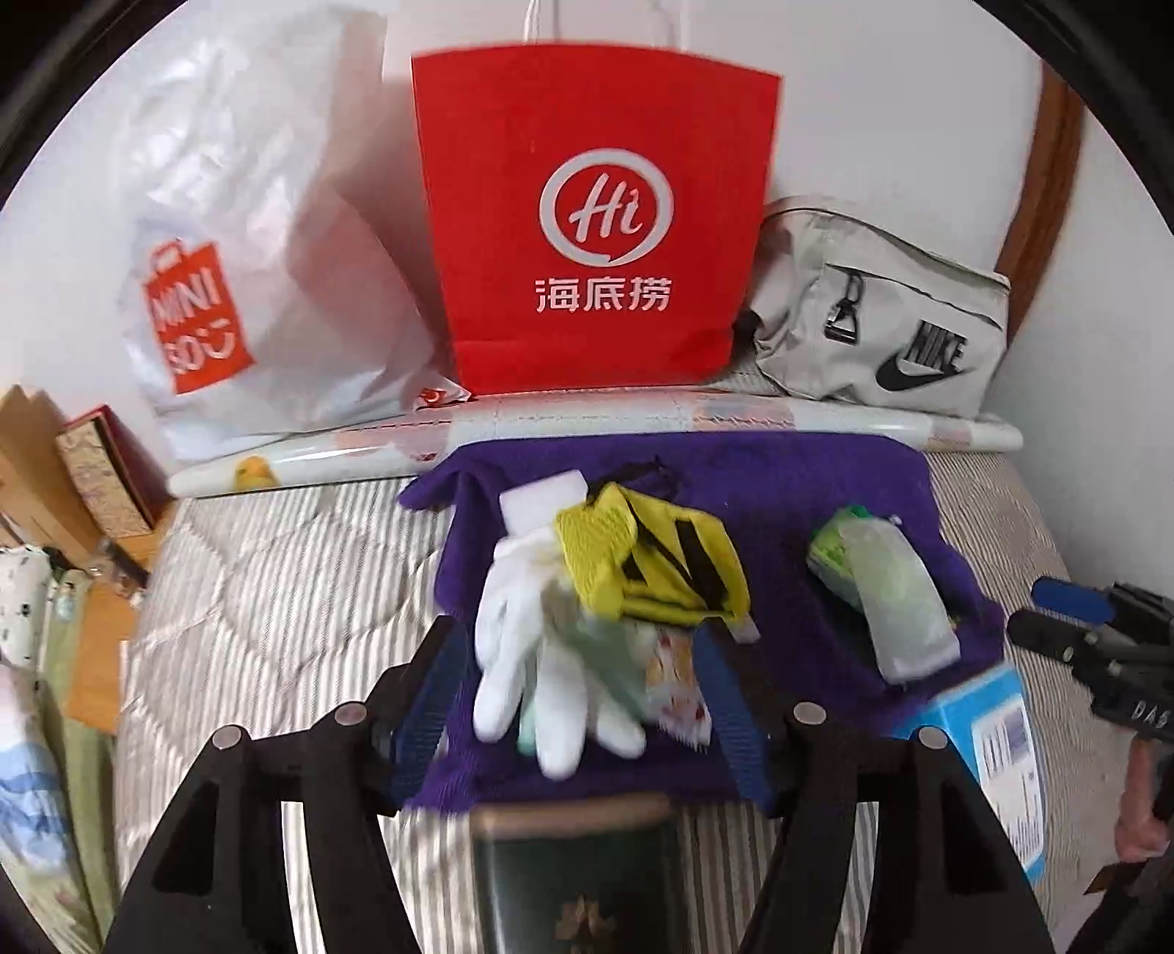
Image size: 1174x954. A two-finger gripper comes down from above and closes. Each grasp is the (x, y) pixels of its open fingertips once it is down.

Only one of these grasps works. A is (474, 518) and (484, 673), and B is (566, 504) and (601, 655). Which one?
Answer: B

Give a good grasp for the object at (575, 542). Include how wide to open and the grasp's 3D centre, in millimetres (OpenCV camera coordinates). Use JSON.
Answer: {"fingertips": [[541, 518], [633, 649]], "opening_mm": 82, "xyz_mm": [1, 31, 204]}

